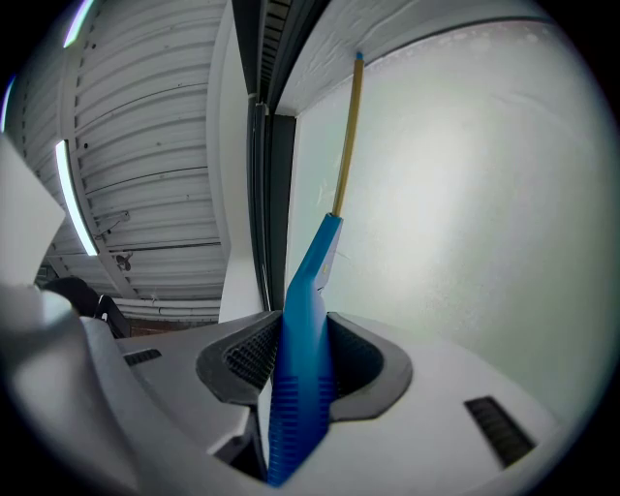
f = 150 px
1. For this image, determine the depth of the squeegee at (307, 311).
roughly 9.4 centimeters
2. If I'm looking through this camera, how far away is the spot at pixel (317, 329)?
roughly 8.6 centimeters
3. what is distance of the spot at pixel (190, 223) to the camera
roughly 121.7 centimeters
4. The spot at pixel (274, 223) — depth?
roughly 42.3 centimeters
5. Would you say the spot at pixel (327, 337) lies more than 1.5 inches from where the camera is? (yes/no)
yes
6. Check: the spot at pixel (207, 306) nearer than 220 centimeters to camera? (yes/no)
yes
